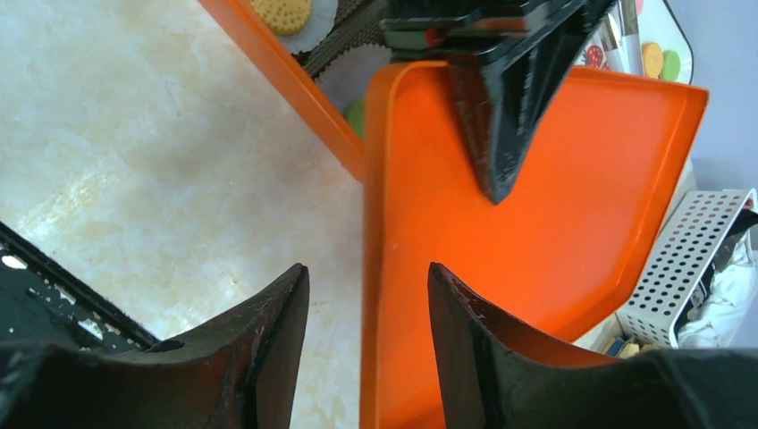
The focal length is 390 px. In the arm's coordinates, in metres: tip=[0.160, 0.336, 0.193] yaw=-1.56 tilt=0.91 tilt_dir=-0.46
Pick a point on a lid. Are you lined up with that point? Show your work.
Lid: pixel (536, 206)
Going straight down, the gripper lands at: (256, 224)
Gap right in the image ≈ 0.134 m
Gap up in the image ≈ 0.020 m
Image right, in the arm's axes = (cos(yaw), sin(yaw)) = (cos(-1.56), sin(-1.56)) = (0.011, -1.000)
Image up, in the arm's axes = (-sin(yaw), cos(yaw)) = (1.000, 0.011)
Move = gap right × image right + gap up × image up = 0.134 × (0.011, -1.000) + 0.020 × (1.000, 0.011) = (0.021, -0.134) m
New position = tip + move = (0.160, 0.336) + (0.021, -0.134) = (0.181, 0.202) m
Length of the move = √(0.021² + (-0.134)²) = 0.136 m
Lined up (within 0.02 m)? 0.136 ≥ 0.02, so no
